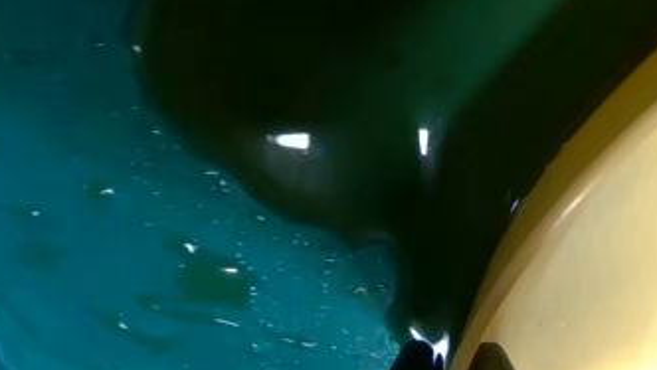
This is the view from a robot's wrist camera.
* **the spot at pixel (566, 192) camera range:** 8 cm
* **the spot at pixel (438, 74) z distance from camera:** 8 cm
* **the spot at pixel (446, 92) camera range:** 8 cm
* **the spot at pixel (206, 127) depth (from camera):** 8 cm
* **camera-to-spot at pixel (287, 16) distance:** 7 cm
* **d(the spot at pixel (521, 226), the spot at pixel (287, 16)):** 4 cm
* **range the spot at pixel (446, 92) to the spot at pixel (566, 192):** 2 cm
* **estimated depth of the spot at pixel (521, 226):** 8 cm
